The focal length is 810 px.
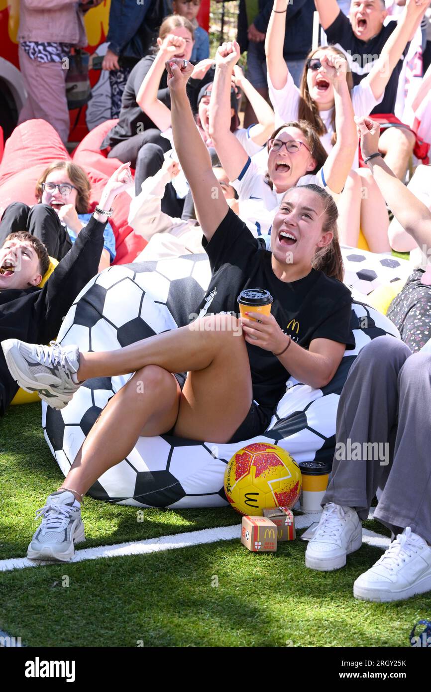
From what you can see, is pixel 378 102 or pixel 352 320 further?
pixel 378 102

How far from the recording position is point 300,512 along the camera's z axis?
293 cm

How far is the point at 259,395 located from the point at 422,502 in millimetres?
944

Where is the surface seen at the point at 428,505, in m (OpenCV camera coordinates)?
(0.60, 0.45, 2.31)

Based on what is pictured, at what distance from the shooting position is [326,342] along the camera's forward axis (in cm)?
296

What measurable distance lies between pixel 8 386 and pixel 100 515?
3.45ft

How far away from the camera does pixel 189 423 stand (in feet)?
9.49

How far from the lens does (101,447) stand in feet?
8.59

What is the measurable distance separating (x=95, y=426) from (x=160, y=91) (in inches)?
160

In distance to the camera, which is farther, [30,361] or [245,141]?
[245,141]

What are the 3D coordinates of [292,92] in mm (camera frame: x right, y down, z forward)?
(470, -1538, 4949)

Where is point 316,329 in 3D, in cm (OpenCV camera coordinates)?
(37, -6, 299)

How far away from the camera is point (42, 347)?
255 cm

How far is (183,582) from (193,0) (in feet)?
19.1

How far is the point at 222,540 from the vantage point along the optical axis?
2645 millimetres

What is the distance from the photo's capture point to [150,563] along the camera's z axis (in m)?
2.46

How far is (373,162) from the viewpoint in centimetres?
292

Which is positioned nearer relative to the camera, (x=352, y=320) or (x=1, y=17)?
(x=352, y=320)

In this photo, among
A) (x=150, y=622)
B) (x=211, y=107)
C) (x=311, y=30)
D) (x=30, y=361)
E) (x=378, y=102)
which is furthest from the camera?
(x=311, y=30)

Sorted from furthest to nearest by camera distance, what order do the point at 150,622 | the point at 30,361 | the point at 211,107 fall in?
the point at 211,107
the point at 30,361
the point at 150,622

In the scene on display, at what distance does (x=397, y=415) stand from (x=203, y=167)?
123 cm

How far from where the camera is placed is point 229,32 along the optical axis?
14500mm

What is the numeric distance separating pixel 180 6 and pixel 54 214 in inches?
134
